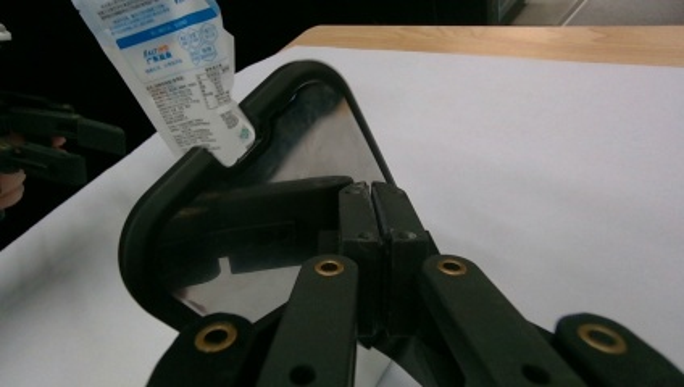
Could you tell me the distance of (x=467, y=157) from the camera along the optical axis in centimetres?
26.2

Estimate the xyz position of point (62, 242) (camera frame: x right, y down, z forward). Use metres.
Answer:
(-0.313, 0.054, 0.390)

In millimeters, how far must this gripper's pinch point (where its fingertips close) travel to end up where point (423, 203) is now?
143

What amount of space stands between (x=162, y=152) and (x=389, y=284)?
17.67 inches

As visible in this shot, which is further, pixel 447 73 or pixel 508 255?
pixel 447 73

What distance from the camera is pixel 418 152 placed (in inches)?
11.20

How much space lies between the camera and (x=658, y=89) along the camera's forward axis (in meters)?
0.24

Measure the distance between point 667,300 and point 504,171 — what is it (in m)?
0.11

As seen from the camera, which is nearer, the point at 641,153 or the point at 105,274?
the point at 641,153

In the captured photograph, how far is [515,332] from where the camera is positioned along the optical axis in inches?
2.14

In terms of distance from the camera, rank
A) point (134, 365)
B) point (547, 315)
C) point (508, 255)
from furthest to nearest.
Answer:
point (134, 365), point (508, 255), point (547, 315)

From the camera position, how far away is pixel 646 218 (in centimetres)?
18.5

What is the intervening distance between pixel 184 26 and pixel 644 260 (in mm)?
301

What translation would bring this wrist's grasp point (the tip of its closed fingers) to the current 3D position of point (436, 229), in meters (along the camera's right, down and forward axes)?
(0.054, 0.015, 0.116)

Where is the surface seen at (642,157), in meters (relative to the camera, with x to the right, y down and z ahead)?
(0.182, -0.022, 0.209)

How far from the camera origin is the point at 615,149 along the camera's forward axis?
219mm

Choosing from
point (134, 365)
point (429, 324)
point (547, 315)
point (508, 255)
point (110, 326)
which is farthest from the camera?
point (110, 326)

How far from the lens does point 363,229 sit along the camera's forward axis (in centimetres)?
8.5

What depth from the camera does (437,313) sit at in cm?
6.4

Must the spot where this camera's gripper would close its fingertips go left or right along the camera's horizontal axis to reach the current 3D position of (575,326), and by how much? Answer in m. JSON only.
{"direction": "right", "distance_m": 0.030}

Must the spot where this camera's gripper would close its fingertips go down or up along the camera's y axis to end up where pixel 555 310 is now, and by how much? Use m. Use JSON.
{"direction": "down", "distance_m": 0.049}

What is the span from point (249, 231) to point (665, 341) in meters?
0.18

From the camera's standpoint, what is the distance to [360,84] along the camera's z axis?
392 mm

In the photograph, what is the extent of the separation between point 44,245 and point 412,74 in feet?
1.49

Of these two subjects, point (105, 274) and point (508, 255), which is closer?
point (508, 255)

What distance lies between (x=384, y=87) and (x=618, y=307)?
0.28 metres

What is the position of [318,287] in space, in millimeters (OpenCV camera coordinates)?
(-4, 18, 66)
